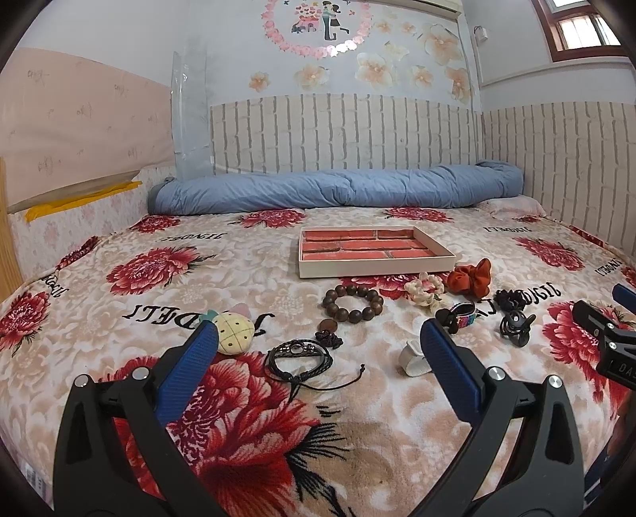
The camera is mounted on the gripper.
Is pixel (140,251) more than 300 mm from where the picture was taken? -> Yes.
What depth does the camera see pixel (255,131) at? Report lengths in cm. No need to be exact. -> Roughly 132 cm.
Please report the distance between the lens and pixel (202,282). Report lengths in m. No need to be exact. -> Roughly 0.45 m.
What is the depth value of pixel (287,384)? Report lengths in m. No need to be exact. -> Roughly 0.23 m.
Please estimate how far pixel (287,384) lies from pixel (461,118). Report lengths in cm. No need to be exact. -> Roughly 180 cm.
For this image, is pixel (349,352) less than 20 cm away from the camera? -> No.
